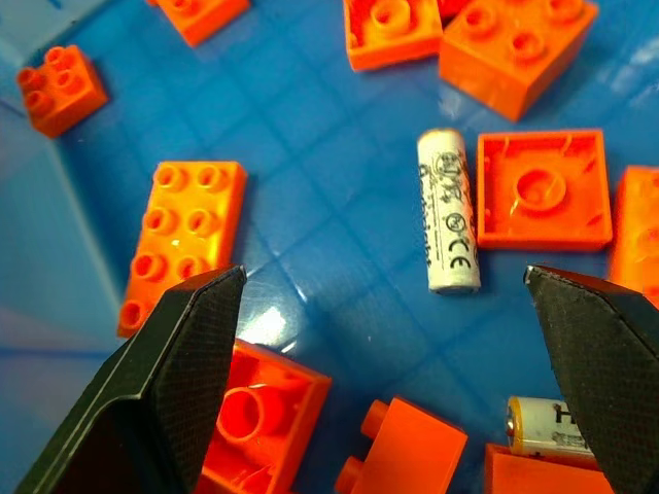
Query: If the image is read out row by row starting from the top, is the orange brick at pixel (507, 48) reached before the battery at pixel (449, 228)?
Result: yes
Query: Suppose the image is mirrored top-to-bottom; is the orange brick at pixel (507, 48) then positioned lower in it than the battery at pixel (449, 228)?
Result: yes
